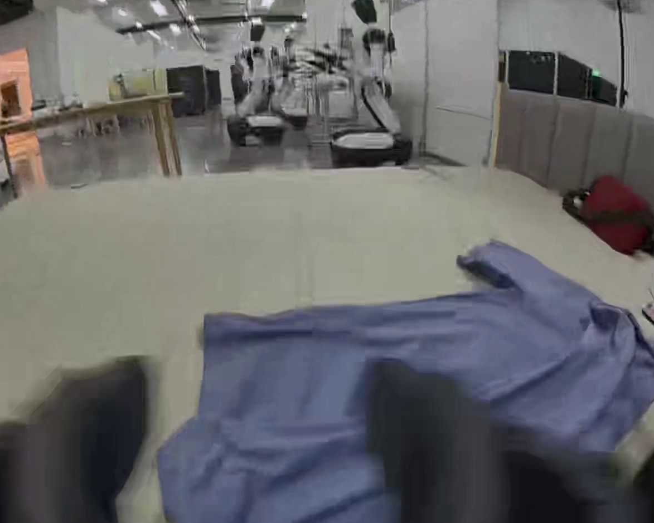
**Which one is less deep in the scene, the surface at (65,27) or the surface at (314,479)?**
The surface at (314,479)

**Which one is less deep in the scene, the surface at (329,199) or the surface at (463,53)?**
The surface at (329,199)

**Which one is less deep in the scene, the surface at (418,348) or the surface at (478,20)?**
The surface at (418,348)

